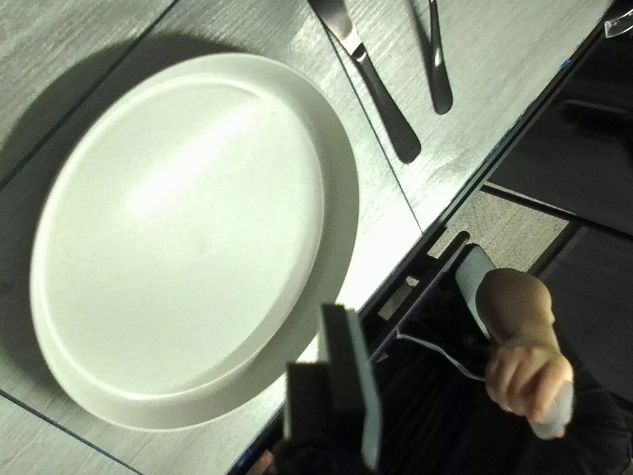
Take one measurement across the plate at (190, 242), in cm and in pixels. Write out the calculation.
Real size ≈ 25.1 cm
Edges: (95, 415), (292, 68)
Size in pixels = √((292 − 95)² + (415 − 68)²) = 399 px
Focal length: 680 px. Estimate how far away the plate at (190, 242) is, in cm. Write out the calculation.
Distance from the camera = focal length × real size / size in pixels = 680 × 25.1 / 399 = 42.8 cm
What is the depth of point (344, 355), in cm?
12.5
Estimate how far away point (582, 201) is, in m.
1.568
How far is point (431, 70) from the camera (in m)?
0.529
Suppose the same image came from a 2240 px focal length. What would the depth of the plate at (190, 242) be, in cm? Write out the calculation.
Distance from the camera = focal length × real size / size in pixels = 2240 × 25.1 / 399 = 140.9 cm
